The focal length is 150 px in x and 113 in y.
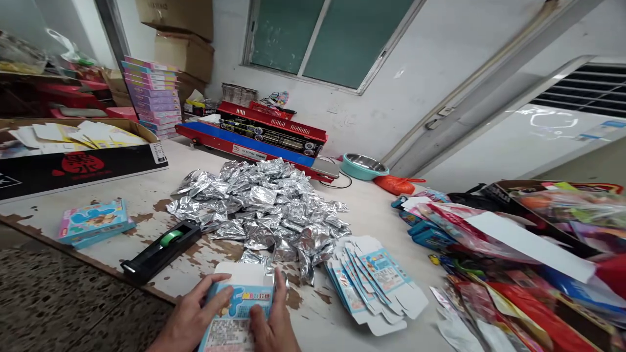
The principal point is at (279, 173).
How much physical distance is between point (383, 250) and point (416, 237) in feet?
0.959

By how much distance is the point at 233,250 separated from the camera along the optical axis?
1.394ft

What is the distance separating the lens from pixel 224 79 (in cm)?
198.2

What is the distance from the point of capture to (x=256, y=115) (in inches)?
33.11

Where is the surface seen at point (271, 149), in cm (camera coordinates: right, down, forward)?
(-4.8, -18.0, 87.1)

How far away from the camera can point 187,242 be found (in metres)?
0.383

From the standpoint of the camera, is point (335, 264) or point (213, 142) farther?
point (213, 142)

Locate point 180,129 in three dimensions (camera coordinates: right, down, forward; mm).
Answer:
(-549, -321, 840)

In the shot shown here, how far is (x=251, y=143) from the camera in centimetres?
91.5

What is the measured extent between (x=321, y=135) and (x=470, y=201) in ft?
3.332

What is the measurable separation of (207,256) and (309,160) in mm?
651

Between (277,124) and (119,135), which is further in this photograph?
(277,124)

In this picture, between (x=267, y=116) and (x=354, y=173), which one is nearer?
(x=267, y=116)

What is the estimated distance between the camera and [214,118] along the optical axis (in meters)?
1.201

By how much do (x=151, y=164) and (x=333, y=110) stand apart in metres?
1.949

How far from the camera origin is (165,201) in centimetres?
52.0

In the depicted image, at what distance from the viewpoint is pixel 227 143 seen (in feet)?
2.596

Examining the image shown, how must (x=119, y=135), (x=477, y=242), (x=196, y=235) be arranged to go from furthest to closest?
(x=119, y=135) → (x=477, y=242) → (x=196, y=235)

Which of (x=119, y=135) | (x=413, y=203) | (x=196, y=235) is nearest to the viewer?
(x=196, y=235)

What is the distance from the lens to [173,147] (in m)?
0.920

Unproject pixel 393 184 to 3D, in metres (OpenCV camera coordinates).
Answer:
(0.698, 0.088, 0.928)

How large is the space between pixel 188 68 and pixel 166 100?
148.4 centimetres

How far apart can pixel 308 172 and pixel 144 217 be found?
64.1 centimetres
